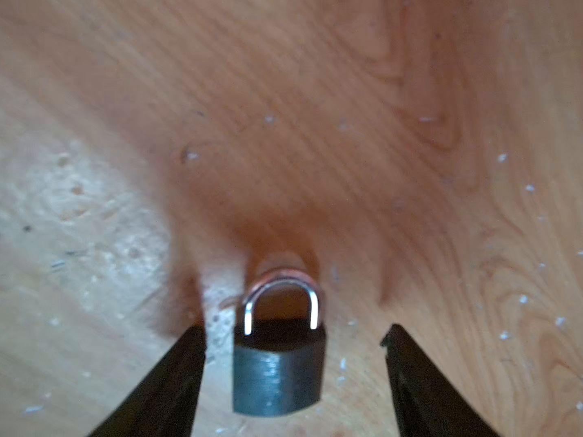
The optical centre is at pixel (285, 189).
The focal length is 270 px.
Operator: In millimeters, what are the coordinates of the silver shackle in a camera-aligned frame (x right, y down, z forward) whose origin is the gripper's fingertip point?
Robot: (-4, -22, -3)
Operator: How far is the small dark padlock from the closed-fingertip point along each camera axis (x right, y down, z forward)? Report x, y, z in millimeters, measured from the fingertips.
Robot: (-3, -1, -6)
